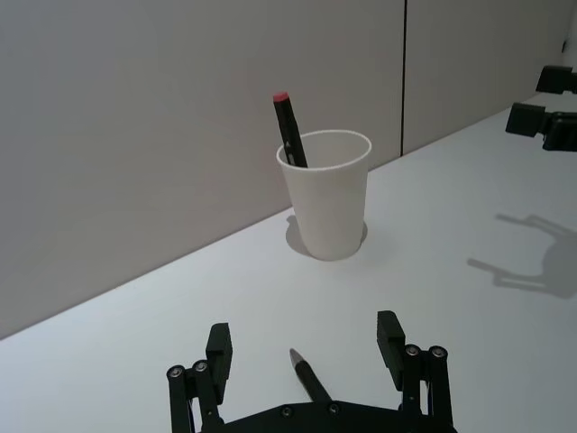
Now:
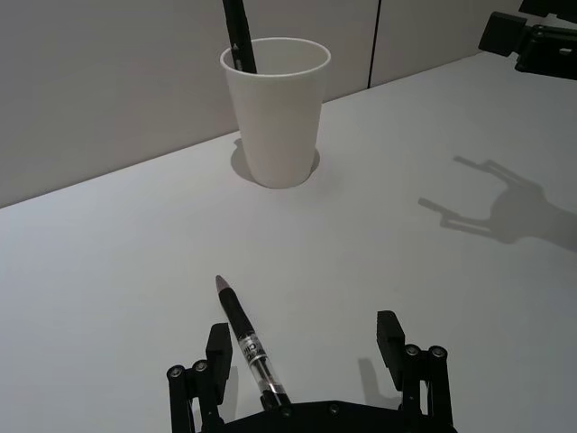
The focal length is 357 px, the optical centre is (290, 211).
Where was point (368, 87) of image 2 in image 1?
[401, 154]
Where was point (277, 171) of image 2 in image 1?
[331, 246]
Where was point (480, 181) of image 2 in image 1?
[525, 237]
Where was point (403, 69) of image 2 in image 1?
[434, 135]
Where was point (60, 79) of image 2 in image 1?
[147, 186]
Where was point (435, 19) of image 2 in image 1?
[458, 89]
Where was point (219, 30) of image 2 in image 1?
[270, 129]
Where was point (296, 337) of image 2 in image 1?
hidden
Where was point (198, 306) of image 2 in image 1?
[274, 377]
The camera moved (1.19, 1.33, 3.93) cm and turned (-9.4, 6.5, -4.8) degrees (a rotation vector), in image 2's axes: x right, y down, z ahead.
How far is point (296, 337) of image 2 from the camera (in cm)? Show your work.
Same point in image 1: hidden, so can't triangulate
Estimated depth ~ 23.6 cm
